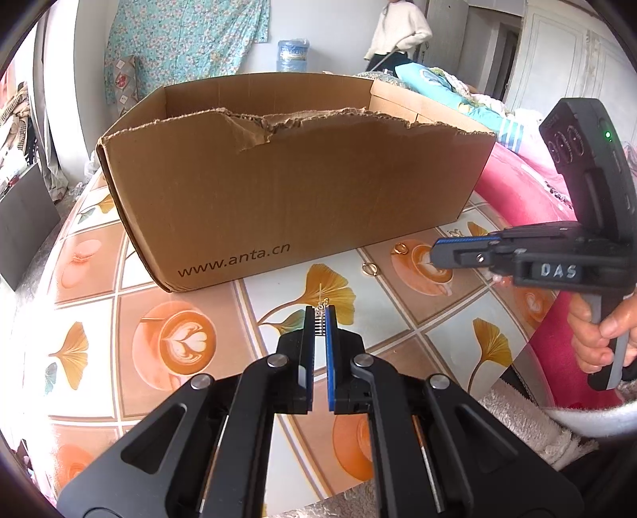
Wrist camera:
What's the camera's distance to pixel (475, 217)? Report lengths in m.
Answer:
0.26 m
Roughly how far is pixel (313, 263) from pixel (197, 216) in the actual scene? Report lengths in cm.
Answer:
9 cm
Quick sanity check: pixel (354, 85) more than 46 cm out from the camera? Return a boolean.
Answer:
false
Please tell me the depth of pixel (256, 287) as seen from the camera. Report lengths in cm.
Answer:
16 cm
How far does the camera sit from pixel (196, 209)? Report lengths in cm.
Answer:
11 cm
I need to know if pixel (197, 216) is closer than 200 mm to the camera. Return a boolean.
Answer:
true
